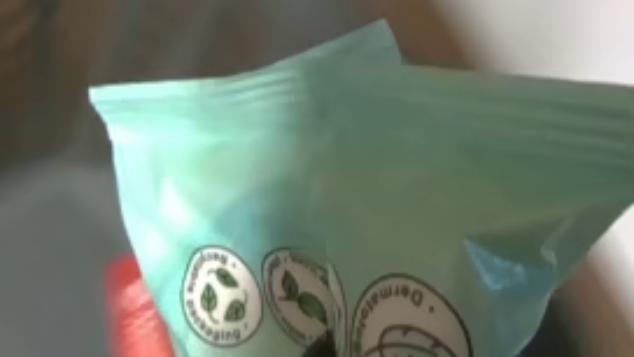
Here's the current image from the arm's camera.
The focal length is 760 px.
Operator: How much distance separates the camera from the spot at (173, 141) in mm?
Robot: 115 mm
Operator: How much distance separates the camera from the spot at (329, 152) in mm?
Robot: 100 mm
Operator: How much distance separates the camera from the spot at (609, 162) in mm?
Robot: 86 mm
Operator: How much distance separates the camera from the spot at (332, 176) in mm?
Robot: 98 mm
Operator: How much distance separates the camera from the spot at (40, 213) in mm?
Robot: 522 mm
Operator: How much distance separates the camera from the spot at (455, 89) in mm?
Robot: 92 mm
